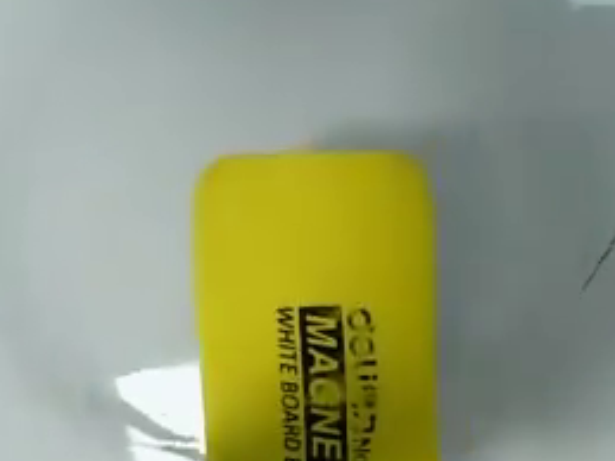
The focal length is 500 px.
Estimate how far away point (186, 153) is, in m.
0.16
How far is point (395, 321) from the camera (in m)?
0.09
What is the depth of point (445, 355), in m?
0.15
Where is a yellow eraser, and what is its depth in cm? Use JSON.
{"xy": [309, 241], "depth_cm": 9.1}
